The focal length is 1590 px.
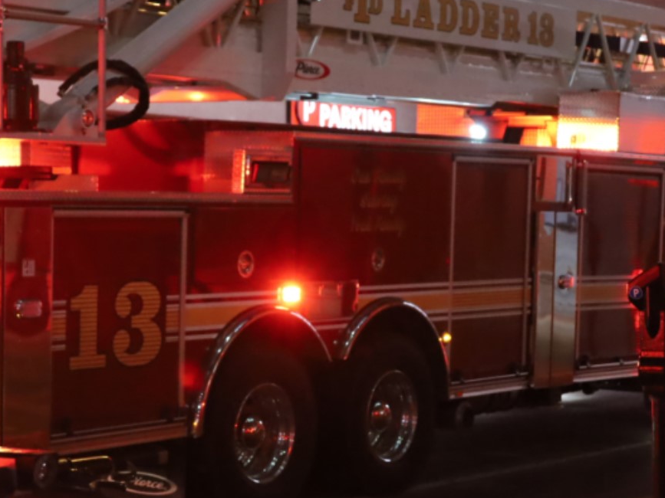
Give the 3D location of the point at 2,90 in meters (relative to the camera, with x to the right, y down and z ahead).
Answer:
(-1.61, -0.78, 7.64)

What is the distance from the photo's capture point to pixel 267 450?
9.12 m

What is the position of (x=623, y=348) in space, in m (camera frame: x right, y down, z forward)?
(2.17, 0.75, 12.00)

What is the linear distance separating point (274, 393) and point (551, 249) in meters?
2.92

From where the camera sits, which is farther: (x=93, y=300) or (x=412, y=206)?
(x=412, y=206)

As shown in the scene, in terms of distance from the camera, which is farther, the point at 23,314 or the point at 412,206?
the point at 412,206

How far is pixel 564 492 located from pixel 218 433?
2941 mm

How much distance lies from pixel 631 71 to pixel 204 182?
5.38 meters

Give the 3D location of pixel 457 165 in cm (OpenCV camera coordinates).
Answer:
(81, -54, 1034)

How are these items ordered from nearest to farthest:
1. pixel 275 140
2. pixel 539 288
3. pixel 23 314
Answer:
pixel 23 314, pixel 275 140, pixel 539 288

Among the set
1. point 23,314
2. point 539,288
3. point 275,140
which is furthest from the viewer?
point 539,288

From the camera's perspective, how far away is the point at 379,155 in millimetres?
9731

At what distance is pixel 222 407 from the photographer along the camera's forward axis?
8.66 metres

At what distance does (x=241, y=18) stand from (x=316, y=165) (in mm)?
1227

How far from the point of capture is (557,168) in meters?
11.1

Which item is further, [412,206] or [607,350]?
[607,350]

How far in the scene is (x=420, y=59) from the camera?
11341 mm

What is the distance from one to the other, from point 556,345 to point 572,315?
0.29 meters

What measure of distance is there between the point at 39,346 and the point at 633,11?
7186 mm

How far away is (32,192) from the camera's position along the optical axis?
7.47 m

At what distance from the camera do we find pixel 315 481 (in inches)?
391

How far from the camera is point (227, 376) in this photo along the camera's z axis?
8.72 m

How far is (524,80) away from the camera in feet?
40.4
